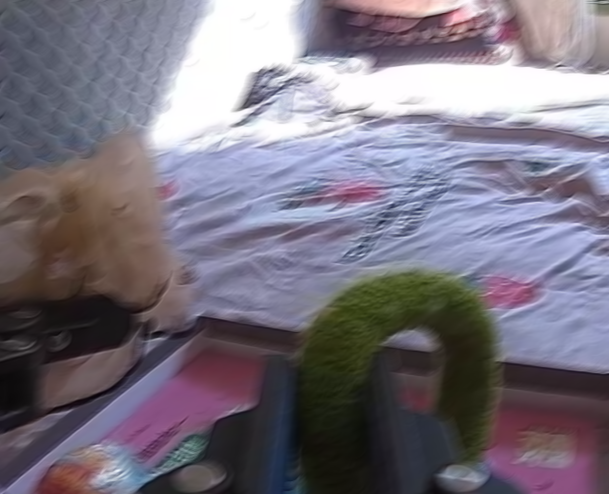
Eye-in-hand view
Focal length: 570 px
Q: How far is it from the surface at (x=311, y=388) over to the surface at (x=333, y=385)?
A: 0.5cm.
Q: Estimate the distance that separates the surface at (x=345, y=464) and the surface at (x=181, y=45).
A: 124.8cm.
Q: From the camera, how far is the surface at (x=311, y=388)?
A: 11.2cm.
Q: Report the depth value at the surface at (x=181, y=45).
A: 121.4cm.
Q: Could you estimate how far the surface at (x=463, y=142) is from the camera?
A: 82.7cm.
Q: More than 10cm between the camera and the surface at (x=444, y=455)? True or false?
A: False.
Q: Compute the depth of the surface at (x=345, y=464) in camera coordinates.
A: 11.1cm.
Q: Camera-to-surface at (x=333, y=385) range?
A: 11.2cm.
